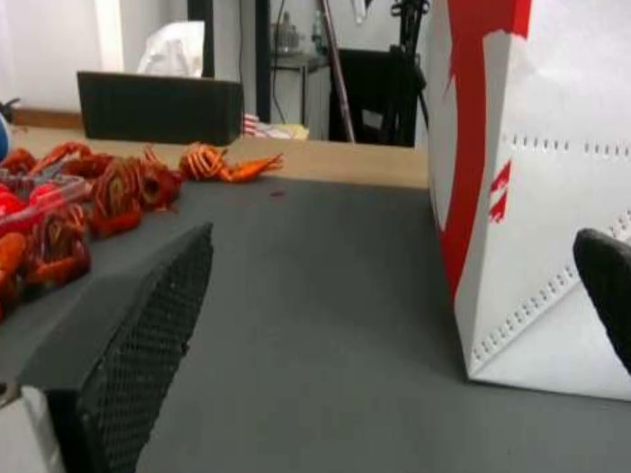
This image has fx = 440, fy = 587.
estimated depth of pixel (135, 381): 3.4 in
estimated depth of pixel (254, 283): 12.5 in
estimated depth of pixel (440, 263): 13.7 in
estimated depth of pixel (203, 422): 8.1 in
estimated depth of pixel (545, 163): 7.5 in
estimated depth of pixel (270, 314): 11.1 in
